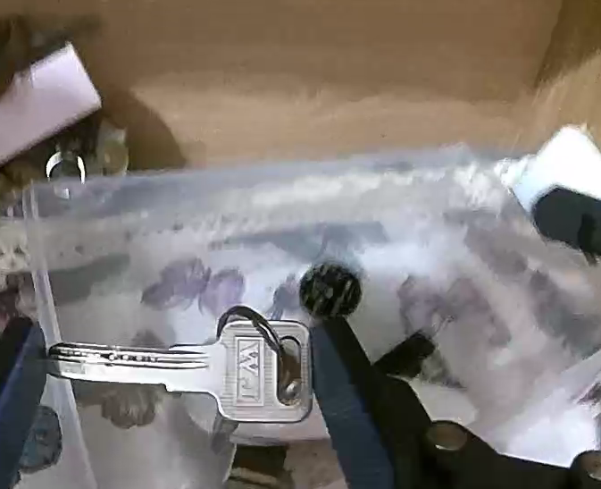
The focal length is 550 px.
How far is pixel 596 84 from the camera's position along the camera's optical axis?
17.27 inches

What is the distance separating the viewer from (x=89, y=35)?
0.29m

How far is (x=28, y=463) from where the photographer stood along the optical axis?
0.621 feet

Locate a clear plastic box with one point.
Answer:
(270, 194)

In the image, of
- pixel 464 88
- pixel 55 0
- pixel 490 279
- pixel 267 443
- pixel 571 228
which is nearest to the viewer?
pixel 571 228

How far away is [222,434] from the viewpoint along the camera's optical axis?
230 millimetres

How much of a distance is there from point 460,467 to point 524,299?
30.5 centimetres

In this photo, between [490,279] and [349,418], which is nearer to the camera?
[349,418]

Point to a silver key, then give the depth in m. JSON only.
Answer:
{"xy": [216, 373], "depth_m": 0.118}

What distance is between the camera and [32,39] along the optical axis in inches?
9.29

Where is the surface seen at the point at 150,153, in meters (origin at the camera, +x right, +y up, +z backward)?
(-0.104, 0.064, -0.369)

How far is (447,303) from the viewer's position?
0.33 meters

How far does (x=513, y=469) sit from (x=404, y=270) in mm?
270

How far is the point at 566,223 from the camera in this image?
0.575 feet

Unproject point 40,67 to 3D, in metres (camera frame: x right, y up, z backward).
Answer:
(-0.122, 0.084, -0.229)

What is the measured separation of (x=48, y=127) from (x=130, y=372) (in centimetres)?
17.7

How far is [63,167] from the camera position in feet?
0.85

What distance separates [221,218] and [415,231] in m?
0.14

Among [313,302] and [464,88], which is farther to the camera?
[464,88]
